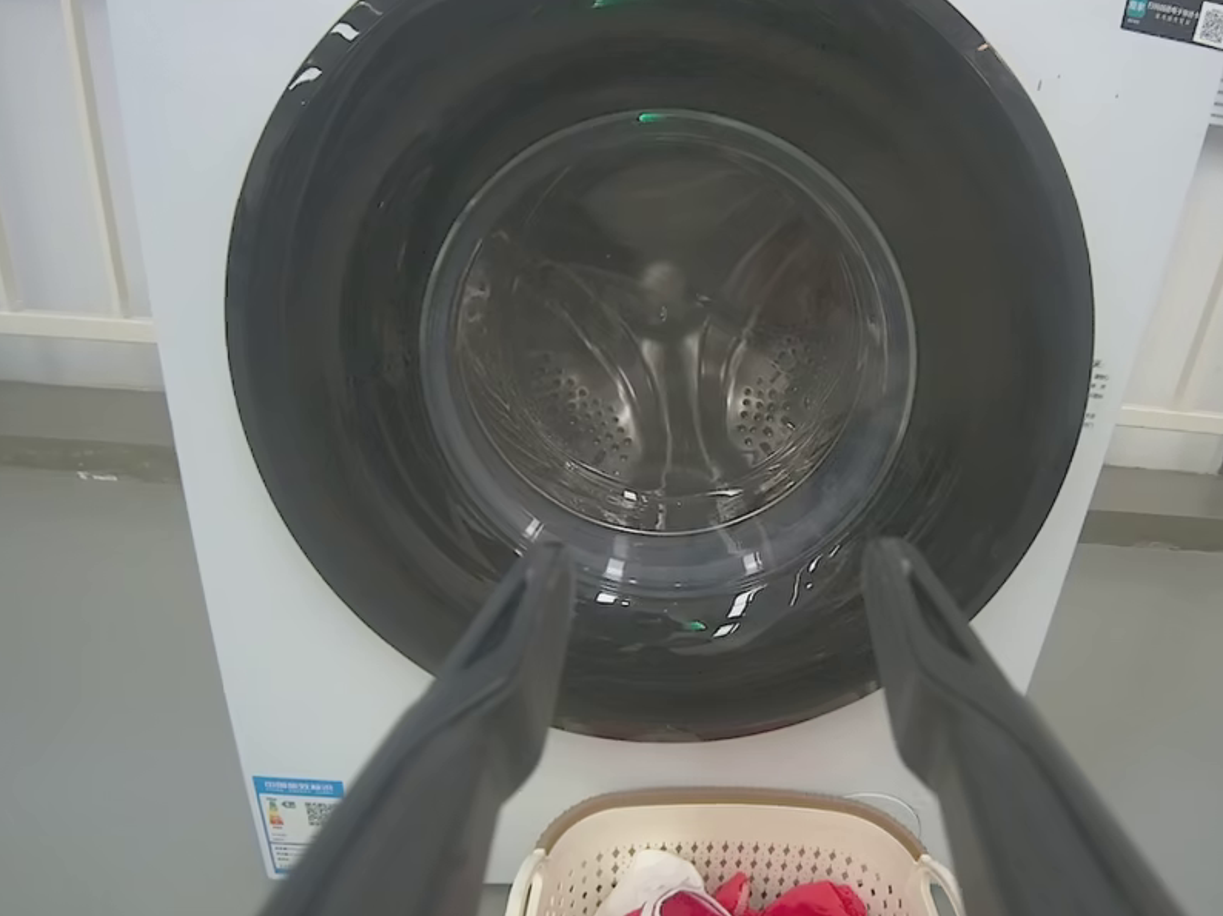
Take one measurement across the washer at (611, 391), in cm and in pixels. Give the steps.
True size ≈ 58.6 cm
Edges: (168, 391), (1120, 391)
Apparent size = 1120 - 168 = 952 px
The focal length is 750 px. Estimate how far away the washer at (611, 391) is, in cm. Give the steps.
Distance from the camera = focal length × true size / apparent size = 750 × 58.6 / 952 = 46.2 cm
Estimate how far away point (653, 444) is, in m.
0.507
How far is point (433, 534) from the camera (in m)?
0.462
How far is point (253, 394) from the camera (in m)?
0.404
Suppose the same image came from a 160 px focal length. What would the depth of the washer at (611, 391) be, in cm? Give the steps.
Distance from the camera = focal length × true size / apparent size = 160 × 58.6 / 952 = 9.8 cm
